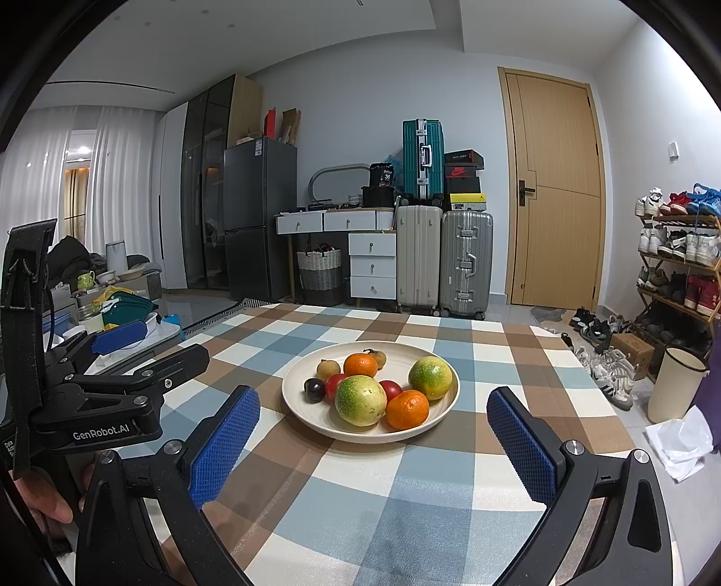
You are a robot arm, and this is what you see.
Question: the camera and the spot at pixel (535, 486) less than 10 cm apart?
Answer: yes

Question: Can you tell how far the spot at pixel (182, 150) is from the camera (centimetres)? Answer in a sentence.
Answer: Measured from the camera, the spot at pixel (182, 150) is 217.5 cm away.

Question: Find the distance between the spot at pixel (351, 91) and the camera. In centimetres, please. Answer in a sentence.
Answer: In this image, the depth of the spot at pixel (351, 91) is roughly 196.7 cm.

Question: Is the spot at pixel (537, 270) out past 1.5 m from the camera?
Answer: yes

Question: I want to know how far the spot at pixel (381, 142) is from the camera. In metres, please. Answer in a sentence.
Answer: The distance between the lens and the spot at pixel (381, 142) is 2.065 m.

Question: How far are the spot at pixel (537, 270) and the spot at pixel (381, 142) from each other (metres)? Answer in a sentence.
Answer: The spot at pixel (537, 270) and the spot at pixel (381, 142) sit about 1.721 m from each other.

